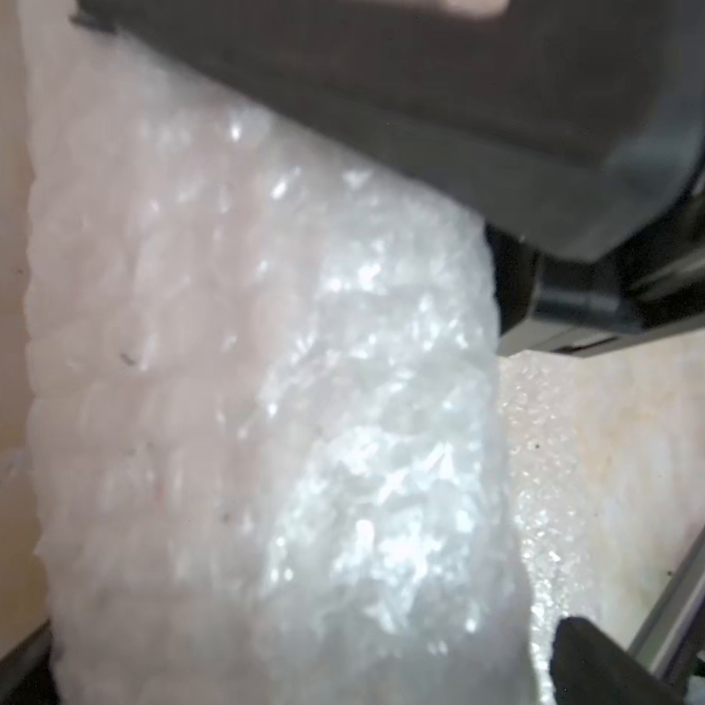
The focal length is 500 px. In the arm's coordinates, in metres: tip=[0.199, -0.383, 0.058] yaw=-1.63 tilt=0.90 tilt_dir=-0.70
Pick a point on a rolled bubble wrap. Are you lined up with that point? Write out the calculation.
Rolled bubble wrap: pixel (258, 426)
Spot straight below the gripper: (212, 600)
Gap right in the image: about -0.030 m (measured in the arm's xy plane; from this camera angle, the point appears right of the landing spot)
Gap up in the image: about 0.035 m
Image right, in the arm's axes = (cos(yaw), sin(yaw)) = (cos(-1.63), sin(-1.63)) = (-0.059, -0.998)
Image up, in the arm's axes = (-sin(yaw), cos(yaw)) = (0.998, -0.059)
Move = gap right * image right + gap up * image up = -0.030 * (-0.059, -0.998) + 0.035 * (0.998, -0.059) = (0.037, 0.028) m
Goal = tip + move = (0.199, -0.383) + (0.037, 0.028) = (0.236, -0.355) m
Length of the move = sqrt(0.037^2 + 0.028^2) = 0.046 m
Lined up (within 0.02 m)? 0.046 >= 0.02, so no
